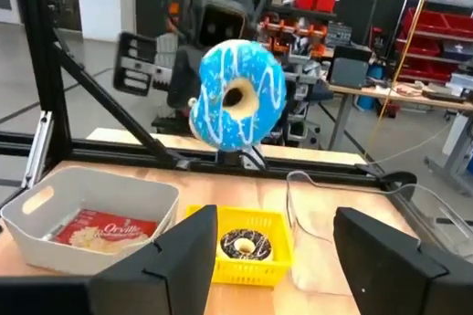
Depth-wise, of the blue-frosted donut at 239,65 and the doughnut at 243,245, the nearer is the blue-frosted donut.
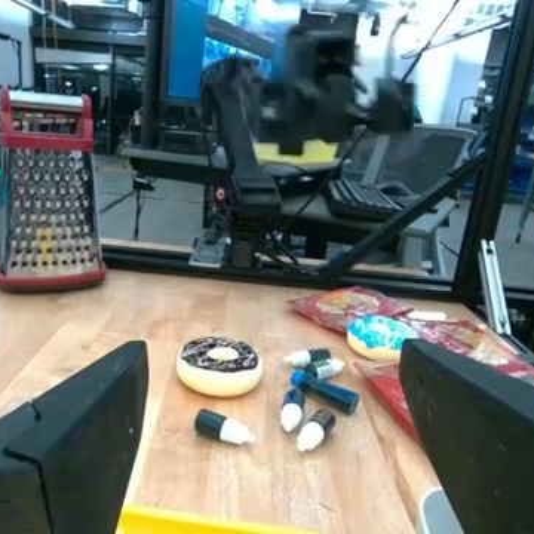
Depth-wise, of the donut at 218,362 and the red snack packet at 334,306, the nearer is the donut.
